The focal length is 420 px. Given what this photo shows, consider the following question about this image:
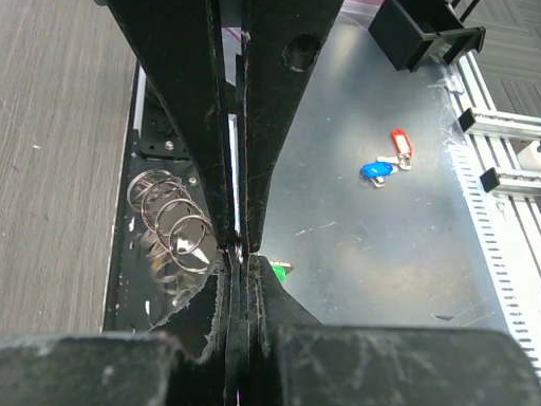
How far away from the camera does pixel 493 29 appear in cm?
243.0

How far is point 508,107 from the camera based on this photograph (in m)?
2.095

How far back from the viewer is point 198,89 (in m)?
0.094

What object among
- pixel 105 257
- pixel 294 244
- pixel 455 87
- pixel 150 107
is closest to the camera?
pixel 105 257

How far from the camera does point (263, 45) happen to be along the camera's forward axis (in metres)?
0.087

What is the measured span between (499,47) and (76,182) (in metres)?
2.546

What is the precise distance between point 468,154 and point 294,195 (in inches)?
12.07

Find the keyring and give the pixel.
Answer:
(171, 216)

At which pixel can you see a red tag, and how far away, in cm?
[399, 144], 61.1 cm

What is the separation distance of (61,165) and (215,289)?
1.386ft

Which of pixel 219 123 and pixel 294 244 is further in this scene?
pixel 294 244

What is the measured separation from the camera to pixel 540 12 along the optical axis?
2.684 metres

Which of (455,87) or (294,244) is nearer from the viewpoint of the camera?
(294,244)

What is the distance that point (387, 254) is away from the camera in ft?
1.700

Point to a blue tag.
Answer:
(374, 172)

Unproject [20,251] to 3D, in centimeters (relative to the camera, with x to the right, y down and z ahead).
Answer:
(-25.0, 4.8, 40.0)

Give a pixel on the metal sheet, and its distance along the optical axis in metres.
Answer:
(356,241), 0.514 metres

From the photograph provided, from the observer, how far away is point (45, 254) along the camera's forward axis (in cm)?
40.6

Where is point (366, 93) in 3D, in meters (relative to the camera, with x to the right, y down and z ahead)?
(0.147, -0.169, 0.652)

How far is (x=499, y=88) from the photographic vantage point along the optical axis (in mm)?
2149

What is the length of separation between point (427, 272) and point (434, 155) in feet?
0.634
